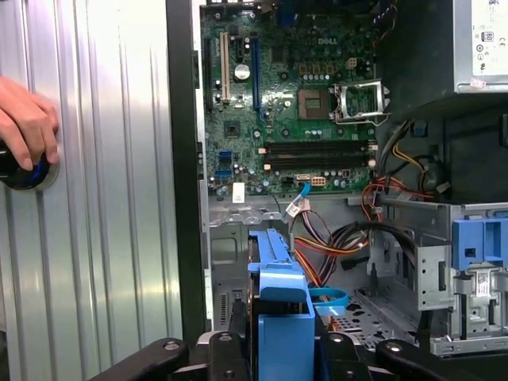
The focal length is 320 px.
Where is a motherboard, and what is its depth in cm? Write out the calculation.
Location: (274, 67)
Edges: (287, 17), (292, 191)
Span in pixels = √((292 − 287)² + (191 − 17)²) = 174 px
Actual span ≈ 22.8 cm
Depth = focal length × actual span ÷ span in pixels = 320 × 22.8 ÷ 174 = 41.9 cm
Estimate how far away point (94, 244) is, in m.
0.420
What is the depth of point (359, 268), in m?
0.451
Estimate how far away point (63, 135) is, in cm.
41.2
